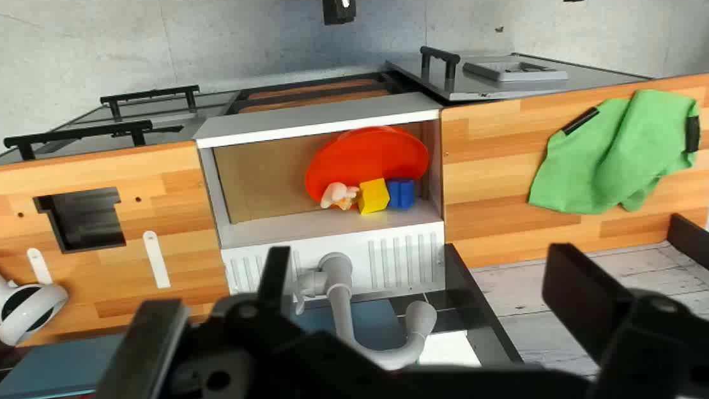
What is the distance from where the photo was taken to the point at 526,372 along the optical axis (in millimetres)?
97

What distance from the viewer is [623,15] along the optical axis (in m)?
1.19

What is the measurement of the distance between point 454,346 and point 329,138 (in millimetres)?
357

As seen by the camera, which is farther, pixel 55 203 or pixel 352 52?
pixel 352 52

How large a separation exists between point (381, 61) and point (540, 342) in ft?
2.65

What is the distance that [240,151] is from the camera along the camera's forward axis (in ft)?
2.28

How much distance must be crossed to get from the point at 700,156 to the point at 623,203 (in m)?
0.12

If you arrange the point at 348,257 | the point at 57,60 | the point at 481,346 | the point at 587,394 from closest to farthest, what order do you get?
the point at 587,394, the point at 481,346, the point at 348,257, the point at 57,60

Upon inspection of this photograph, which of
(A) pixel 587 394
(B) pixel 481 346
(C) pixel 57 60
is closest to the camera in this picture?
(A) pixel 587 394

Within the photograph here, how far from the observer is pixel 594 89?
638mm

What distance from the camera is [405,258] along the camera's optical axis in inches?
27.75

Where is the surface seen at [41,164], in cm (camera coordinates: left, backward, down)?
(42.4, -62.5, -4.7)

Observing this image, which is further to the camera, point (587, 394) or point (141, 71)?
point (141, 71)

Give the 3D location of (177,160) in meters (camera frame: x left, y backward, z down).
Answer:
(0.242, -0.638, -0.053)

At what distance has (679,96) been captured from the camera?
0.65m

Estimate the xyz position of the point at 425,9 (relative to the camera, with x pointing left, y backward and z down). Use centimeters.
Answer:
(-17.0, -115.2, -46.0)

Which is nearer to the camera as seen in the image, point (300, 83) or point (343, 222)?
point (343, 222)

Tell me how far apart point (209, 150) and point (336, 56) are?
595 mm

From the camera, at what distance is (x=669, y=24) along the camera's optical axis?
3.954ft

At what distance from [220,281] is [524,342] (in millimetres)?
439

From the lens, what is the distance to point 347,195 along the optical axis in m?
0.72

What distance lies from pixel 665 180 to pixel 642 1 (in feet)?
2.35

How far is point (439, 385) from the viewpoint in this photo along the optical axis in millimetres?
91
